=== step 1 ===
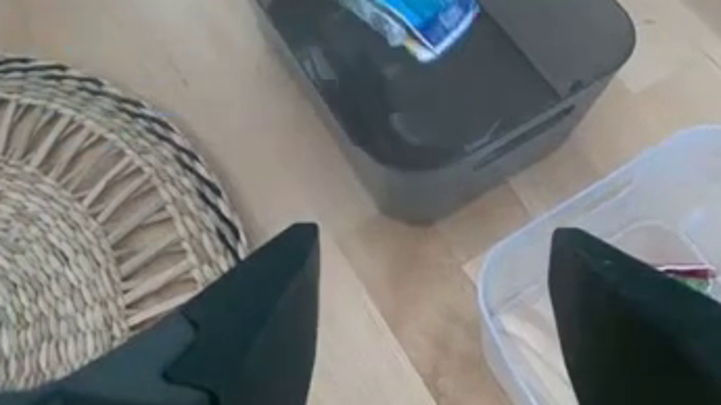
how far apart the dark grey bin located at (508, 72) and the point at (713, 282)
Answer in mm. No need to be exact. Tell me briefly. I'd say 155 mm.
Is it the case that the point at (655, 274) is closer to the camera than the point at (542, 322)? Yes
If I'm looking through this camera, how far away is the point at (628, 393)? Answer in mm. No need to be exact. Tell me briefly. The depth is 81 mm.
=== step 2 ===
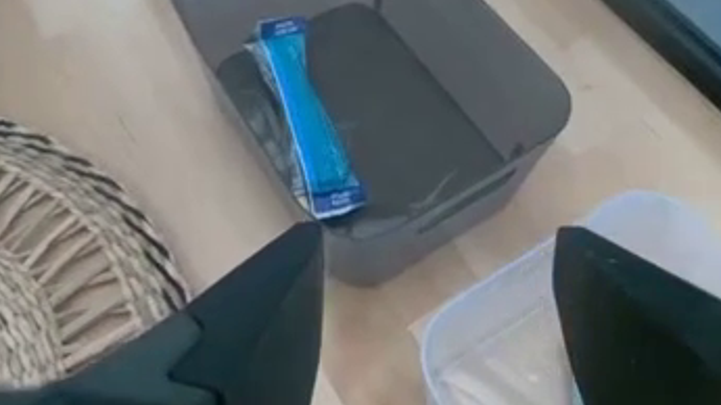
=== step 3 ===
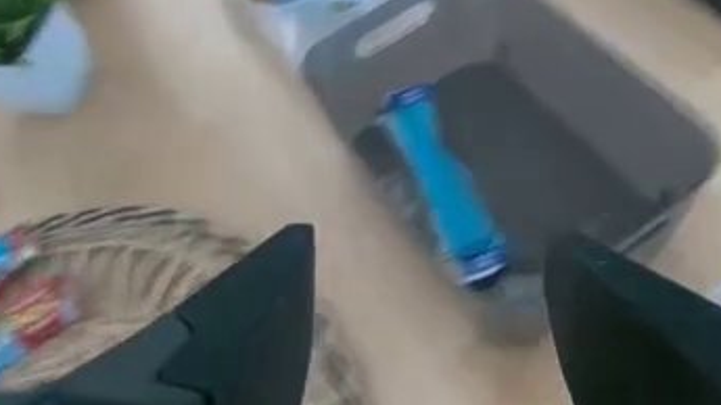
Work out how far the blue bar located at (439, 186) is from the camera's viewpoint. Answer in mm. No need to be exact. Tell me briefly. About 391 mm from the camera.
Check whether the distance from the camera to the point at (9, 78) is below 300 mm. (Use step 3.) No
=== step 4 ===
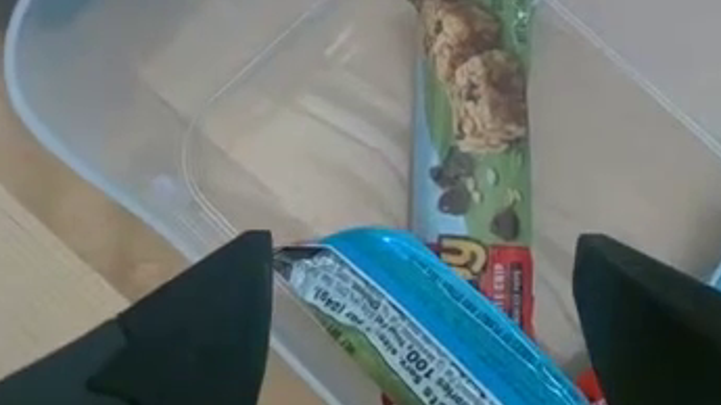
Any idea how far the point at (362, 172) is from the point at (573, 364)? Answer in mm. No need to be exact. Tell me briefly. I get 77 mm.
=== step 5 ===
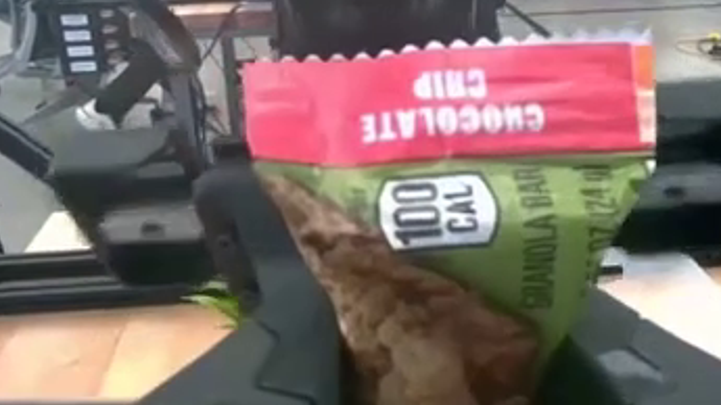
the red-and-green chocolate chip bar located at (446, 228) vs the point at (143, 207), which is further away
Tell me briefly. The point at (143, 207), by depth.
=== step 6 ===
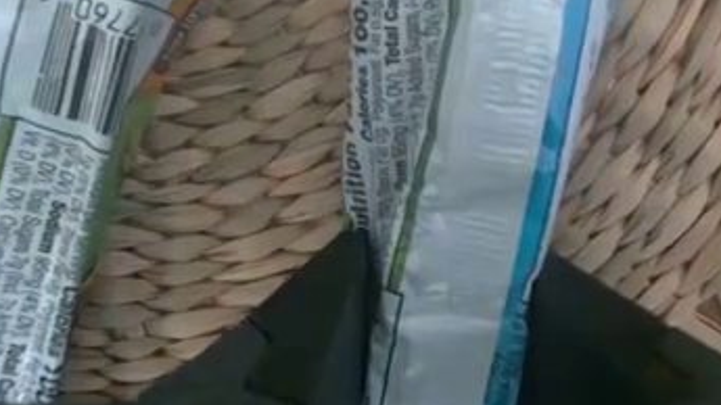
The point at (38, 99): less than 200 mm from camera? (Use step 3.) No
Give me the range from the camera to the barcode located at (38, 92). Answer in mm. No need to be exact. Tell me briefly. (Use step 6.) Maybe 85 mm.
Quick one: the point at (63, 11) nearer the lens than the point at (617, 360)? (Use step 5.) No
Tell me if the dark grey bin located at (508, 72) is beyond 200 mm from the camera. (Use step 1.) Yes
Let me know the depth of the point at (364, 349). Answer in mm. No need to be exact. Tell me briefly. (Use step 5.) Depth: 75 mm.
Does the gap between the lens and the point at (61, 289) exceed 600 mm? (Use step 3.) No
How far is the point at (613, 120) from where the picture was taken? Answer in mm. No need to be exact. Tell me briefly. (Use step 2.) 414 mm from the camera.
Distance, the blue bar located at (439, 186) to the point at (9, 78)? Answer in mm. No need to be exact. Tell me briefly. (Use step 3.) About 308 mm apart.
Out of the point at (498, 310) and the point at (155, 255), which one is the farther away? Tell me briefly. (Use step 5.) The point at (155, 255), it's more distant.
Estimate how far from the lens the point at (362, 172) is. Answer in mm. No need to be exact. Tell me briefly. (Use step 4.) It's about 193 mm away.
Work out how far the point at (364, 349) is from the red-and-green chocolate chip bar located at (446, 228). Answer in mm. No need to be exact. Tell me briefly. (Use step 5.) It's about 19 mm.
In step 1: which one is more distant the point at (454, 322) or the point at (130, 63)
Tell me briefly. Probably the point at (130, 63).
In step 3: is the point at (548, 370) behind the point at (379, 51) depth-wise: No
